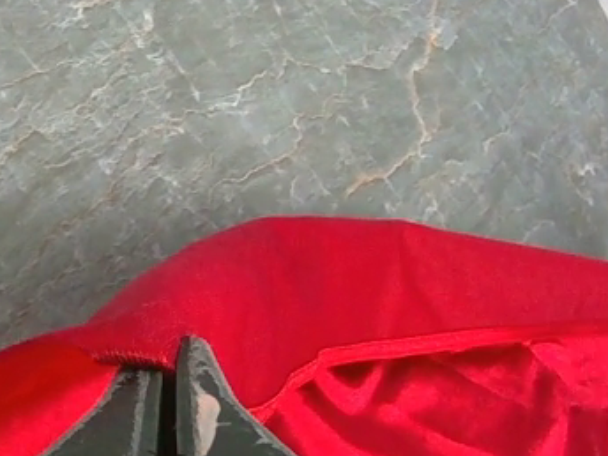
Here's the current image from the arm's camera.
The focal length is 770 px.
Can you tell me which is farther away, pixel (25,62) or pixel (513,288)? Pixel (513,288).
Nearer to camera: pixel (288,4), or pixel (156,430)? Pixel (156,430).
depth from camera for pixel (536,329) 14.0 inches.
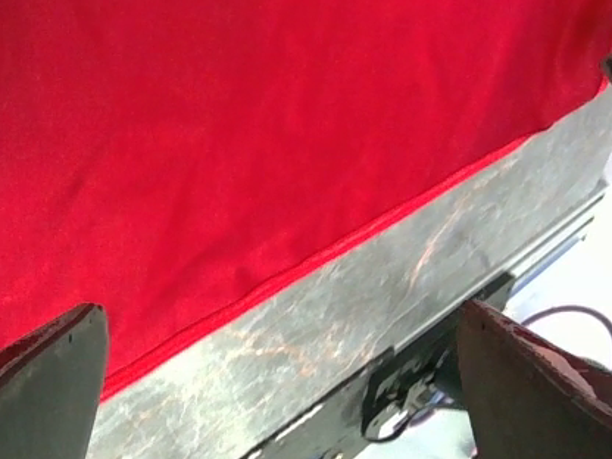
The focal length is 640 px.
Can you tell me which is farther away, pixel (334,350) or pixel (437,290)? Pixel (437,290).
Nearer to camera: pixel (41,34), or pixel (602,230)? Pixel (41,34).
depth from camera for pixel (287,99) 9.6 inches.
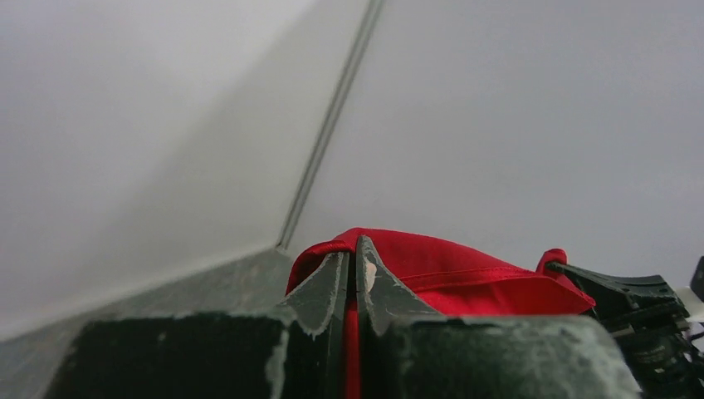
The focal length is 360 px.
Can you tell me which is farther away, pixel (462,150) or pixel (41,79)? Pixel (462,150).
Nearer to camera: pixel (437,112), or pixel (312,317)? Pixel (312,317).
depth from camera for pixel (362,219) 37.3 inches.
